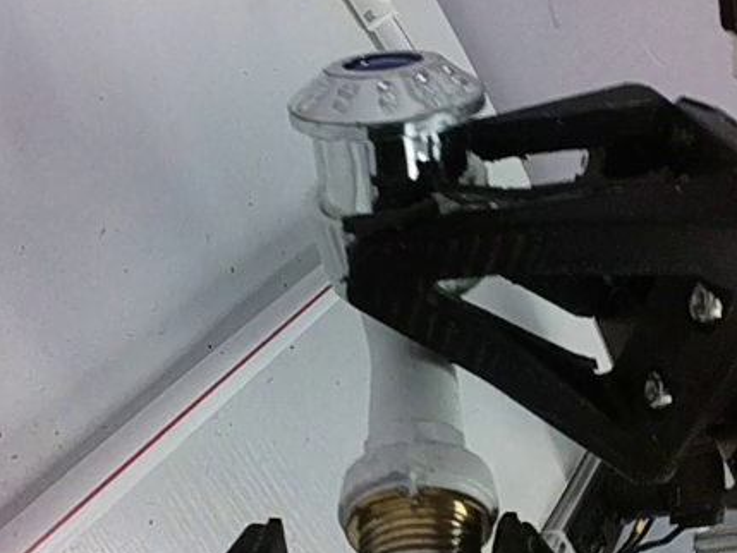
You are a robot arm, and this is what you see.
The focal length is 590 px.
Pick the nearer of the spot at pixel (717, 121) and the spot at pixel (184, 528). The spot at pixel (717, 121)
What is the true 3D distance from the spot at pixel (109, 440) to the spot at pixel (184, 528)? 0.062 metres
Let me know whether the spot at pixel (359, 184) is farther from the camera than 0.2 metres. No
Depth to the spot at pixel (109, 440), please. 0.271 metres
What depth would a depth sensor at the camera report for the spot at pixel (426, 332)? 0.119 metres
